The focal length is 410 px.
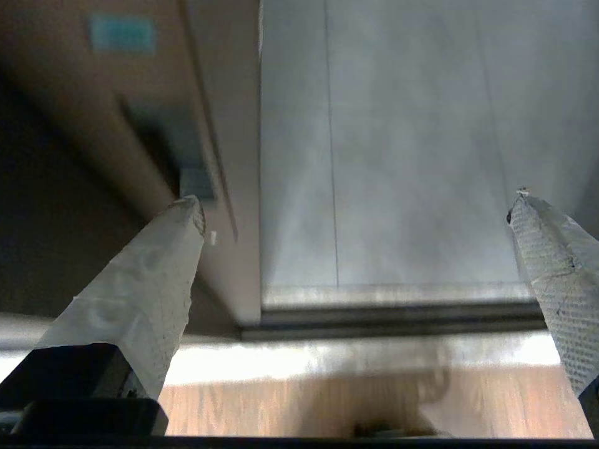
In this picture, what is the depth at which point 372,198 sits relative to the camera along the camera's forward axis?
1.330 metres

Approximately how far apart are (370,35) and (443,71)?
29.3 centimetres

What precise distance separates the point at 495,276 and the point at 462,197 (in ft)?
0.928

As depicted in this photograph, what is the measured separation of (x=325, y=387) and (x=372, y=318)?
24.3 centimetres

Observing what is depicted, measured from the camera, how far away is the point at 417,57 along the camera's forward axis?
145.6cm

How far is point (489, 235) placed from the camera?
1.332 m

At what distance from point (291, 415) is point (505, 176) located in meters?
1.046

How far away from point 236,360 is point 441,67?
121.4 centimetres

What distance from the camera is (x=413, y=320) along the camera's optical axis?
121.8cm

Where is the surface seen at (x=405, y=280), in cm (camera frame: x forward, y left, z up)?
(127.8, -33.1, -17.9)

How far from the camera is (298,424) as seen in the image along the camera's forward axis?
3.717ft

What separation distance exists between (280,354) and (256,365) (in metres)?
0.073

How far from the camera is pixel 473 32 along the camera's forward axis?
4.916ft

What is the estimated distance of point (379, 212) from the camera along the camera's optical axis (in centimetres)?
132.1

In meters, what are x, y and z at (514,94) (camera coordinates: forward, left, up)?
(1.455, -0.781, 0.474)

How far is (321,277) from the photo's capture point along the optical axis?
1267 mm

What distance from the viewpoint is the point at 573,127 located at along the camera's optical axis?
144.4cm

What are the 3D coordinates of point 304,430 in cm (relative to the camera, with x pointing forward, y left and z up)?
(112.8, -1.2, -57.7)
